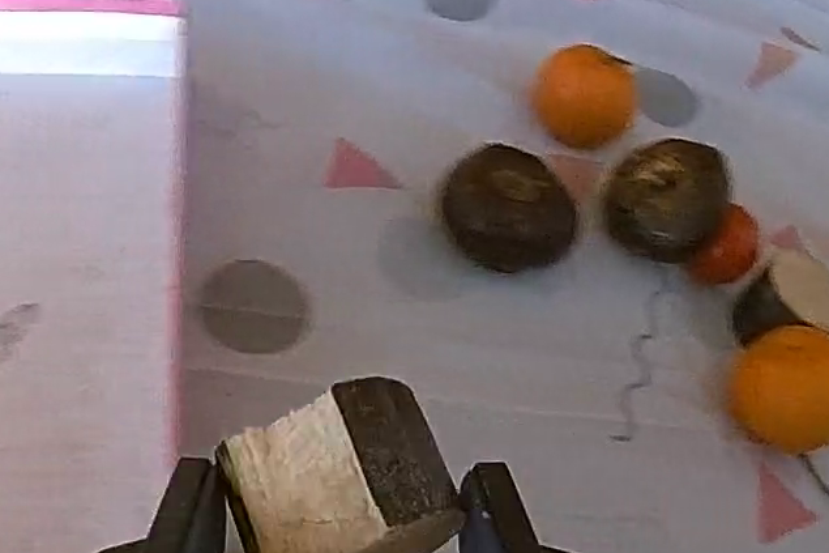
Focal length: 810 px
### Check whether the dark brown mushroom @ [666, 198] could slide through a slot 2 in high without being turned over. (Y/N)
Y.

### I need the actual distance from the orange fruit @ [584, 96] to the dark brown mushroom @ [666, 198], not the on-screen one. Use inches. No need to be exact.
2

